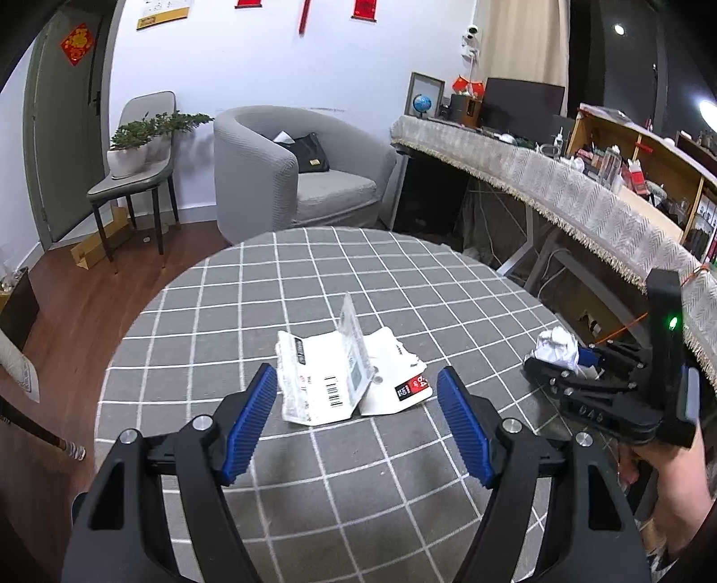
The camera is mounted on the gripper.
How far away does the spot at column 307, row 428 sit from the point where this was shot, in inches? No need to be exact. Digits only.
6
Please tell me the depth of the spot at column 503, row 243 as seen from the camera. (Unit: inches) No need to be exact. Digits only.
53
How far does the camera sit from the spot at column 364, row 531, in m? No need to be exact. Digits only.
0.11
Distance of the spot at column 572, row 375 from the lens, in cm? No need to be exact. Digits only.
16
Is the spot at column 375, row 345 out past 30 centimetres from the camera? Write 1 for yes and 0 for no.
0
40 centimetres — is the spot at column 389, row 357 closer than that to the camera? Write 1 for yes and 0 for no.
1
